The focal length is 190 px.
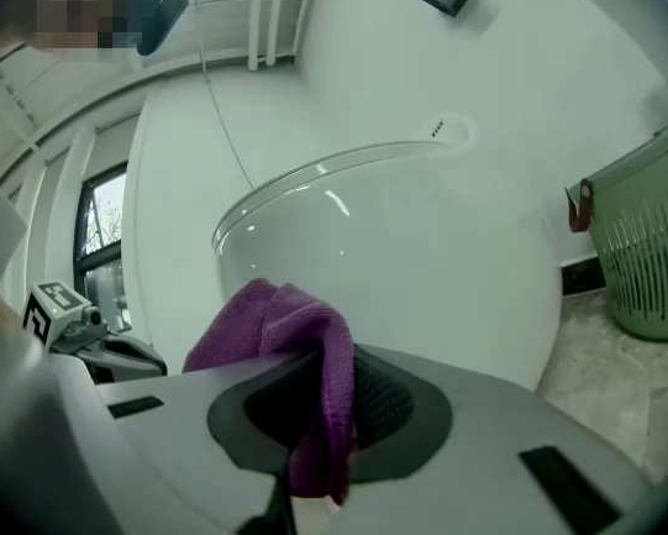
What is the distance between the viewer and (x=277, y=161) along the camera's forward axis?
1068mm

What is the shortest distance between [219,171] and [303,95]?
110.2 centimetres

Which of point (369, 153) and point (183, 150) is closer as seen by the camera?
point (369, 153)

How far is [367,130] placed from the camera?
38.02 inches

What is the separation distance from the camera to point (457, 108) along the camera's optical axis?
0.488 meters

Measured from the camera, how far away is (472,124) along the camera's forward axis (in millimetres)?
238

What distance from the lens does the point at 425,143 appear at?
165mm

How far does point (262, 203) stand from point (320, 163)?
62 millimetres

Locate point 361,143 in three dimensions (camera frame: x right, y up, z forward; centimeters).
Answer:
(18.2, 80.9, 106.8)

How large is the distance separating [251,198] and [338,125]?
1446mm

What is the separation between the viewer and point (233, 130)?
40.52 inches

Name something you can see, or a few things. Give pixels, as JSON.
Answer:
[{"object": "cloth", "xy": [337, 383]}, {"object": "bowl", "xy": [429, 267]}]

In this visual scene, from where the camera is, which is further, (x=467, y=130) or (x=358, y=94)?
(x=358, y=94)

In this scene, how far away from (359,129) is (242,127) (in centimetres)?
84.3

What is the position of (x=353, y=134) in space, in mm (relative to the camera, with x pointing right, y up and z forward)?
(139, 909, 1089)

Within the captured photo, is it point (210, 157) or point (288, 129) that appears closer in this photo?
point (210, 157)

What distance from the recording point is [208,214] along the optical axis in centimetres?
89.2

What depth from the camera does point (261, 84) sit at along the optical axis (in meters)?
1.191
